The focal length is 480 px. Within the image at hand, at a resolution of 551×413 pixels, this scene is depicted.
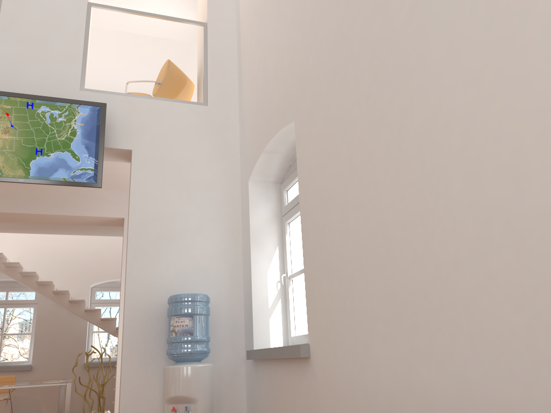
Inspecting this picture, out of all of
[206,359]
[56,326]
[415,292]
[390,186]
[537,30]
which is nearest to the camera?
[537,30]

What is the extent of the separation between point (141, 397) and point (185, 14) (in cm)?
641

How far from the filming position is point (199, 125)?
202 inches

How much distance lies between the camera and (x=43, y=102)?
4.42m

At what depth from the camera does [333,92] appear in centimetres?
297

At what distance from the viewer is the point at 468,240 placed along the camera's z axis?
5.78ft

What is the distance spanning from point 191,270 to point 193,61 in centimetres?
239

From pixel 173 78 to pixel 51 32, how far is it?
129 cm

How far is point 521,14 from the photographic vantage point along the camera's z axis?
5.20 ft

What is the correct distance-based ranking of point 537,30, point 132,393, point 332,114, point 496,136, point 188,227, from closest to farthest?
point 537,30 → point 496,136 → point 332,114 → point 132,393 → point 188,227

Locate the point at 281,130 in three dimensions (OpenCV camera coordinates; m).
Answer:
(0.05, -0.62, 3.91)

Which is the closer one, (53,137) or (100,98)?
(53,137)

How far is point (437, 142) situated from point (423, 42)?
1.57ft

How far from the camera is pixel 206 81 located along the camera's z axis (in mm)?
5344

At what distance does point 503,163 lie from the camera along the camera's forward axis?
63.8 inches

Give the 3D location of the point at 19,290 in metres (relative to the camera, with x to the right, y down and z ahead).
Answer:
(-5.43, 1.77, 10.11)

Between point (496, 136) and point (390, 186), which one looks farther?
point (390, 186)

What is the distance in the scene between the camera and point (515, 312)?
5.06ft

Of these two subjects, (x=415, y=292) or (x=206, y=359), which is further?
(x=206, y=359)

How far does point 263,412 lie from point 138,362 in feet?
3.94

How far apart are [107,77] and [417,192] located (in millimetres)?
3977

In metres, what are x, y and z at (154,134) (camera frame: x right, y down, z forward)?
(-1.25, -0.75, 4.94)

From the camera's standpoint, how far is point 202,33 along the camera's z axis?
18.2ft
